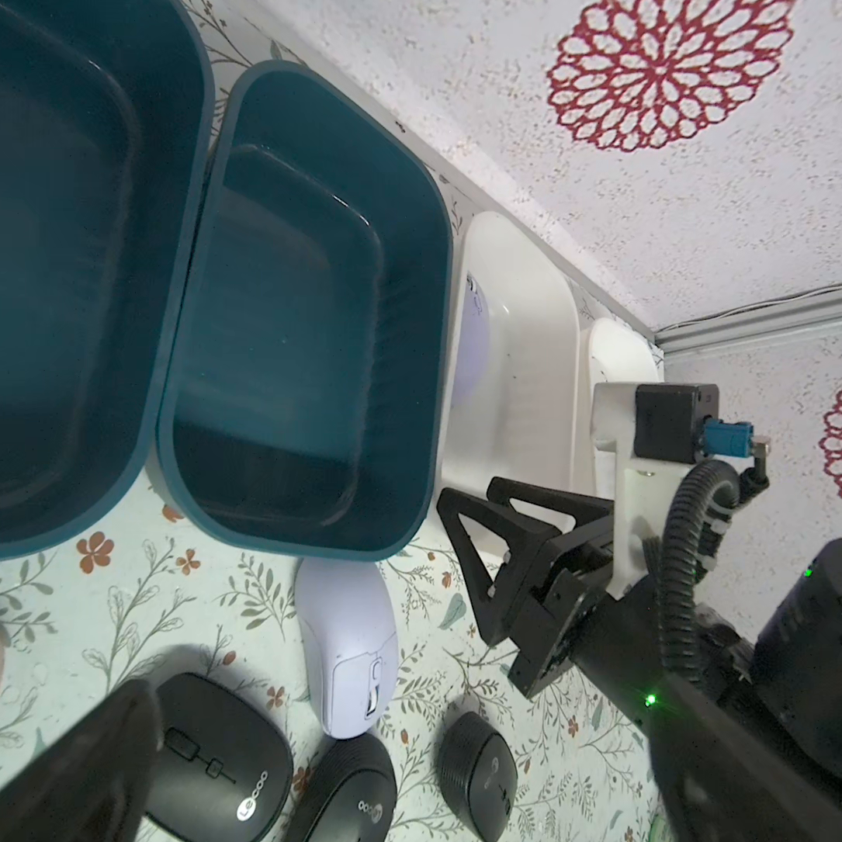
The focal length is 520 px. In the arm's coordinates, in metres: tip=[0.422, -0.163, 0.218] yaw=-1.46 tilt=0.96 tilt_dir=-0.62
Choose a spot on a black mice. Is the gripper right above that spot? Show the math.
Black mice: pixel (222, 768)
Going straight down, the gripper lands at: (100, 591)
Gap right in the image ≈ 0.053 m
Gap up in the image ≈ -0.078 m
Image right, in the arm's axes = (cos(yaw), sin(yaw)) = (cos(-1.46), sin(-1.46)) = (0.111, -0.994)
Image up, in the arm's axes = (-sin(yaw), cos(yaw)) = (0.994, 0.111)
Move = gap right × image right + gap up × image up = 0.053 × (0.111, -0.994) + (-0.078) × (0.994, 0.111) = (-0.072, -0.061) m
Target = tip + move = (0.422, -0.163) + (-0.072, -0.061) = (0.350, -0.224) m
Distance to move = √((-0.072)² + (-0.061)²) = 0.094 m
Lined up (within 0.02 m)? 0.094 ≥ 0.02, so no
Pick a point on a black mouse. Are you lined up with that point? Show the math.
Black mouse: pixel (475, 768)
Going straight down, the gripper lands at: (100, 591)
Gap right in the image ≈ 0.241 m
Gap up in the image ≈ -0.132 m
Image right, in the arm's axes = (cos(yaw), sin(yaw)) = (cos(-1.46), sin(-1.46)) = (0.111, -0.994)
Image up, in the arm's axes = (-sin(yaw), cos(yaw)) = (0.994, 0.111)
Move = gap right × image right + gap up × image up = 0.241 × (0.111, -0.994) + (-0.132) × (0.994, 0.111) = (-0.104, -0.254) m
Target = tip + move = (0.422, -0.163) + (-0.104, -0.254) = (0.318, -0.417) m
Distance to move = √((-0.104)² + (-0.254)²) = 0.274 m
Lined up (within 0.02 m)? 0.274 ≥ 0.02, so no
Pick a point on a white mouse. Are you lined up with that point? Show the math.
White mouse: pixel (351, 649)
Going straight down, the gripper lands at: (100, 591)
Gap right in the image ≈ 0.125 m
Gap up in the image ≈ -0.038 m
Image right, in the arm's axes = (cos(yaw), sin(yaw)) = (cos(-1.46), sin(-1.46)) = (0.111, -0.994)
Image up, in the arm's axes = (-sin(yaw), cos(yaw)) = (0.994, 0.111)
Move = gap right × image right + gap up × image up = 0.125 × (0.111, -0.994) + (-0.038) × (0.994, 0.111) = (-0.024, -0.128) m
Target = tip + move = (0.422, -0.163) + (-0.024, -0.128) = (0.398, -0.291) m
Distance to move = √((-0.024)² + (-0.128)²) = 0.130 m
Lined up (within 0.02 m)? 0.130 ≥ 0.02, so no
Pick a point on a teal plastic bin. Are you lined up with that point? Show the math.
Teal plastic bin: pixel (299, 412)
Going straight down, the gripper lands at: (100, 591)
Gap right in the image ≈ 0.105 m
Gap up in the image ≈ 0.095 m
Image right, in the arm's axes = (cos(yaw), sin(yaw)) = (cos(-1.46), sin(-1.46)) = (0.111, -0.994)
Image up, in the arm's axes = (-sin(yaw), cos(yaw)) = (0.994, 0.111)
Move = gap right × image right + gap up × image up = 0.105 × (0.111, -0.994) + 0.095 × (0.994, 0.111) = (0.106, -0.094) m
Target = tip + move = (0.422, -0.163) + (0.106, -0.094) = (0.528, -0.257) m
Distance to move = √(0.106² + (-0.094)²) = 0.142 m
Lined up (within 0.02 m)? 0.142 ≥ 0.02, so no
